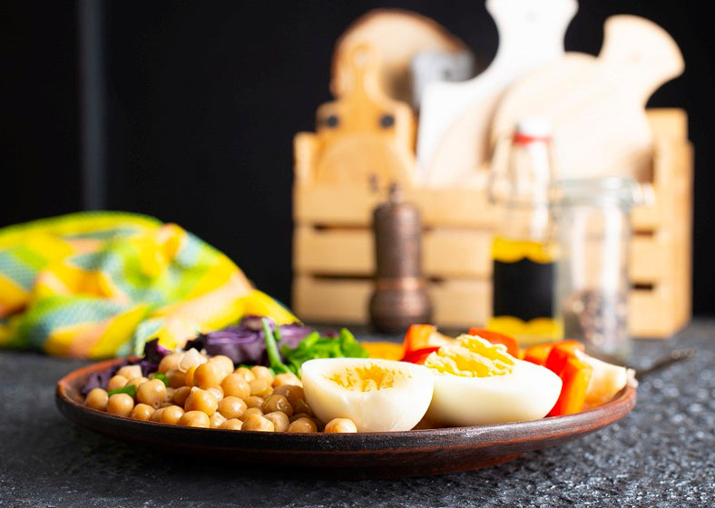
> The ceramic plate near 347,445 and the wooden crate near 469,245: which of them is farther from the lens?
the wooden crate
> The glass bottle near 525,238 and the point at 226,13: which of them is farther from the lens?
the point at 226,13
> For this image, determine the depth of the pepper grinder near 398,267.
113.2 centimetres
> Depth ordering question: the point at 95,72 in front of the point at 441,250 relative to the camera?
nope
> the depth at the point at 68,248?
113.3 centimetres
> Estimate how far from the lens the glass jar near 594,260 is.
108.1 centimetres
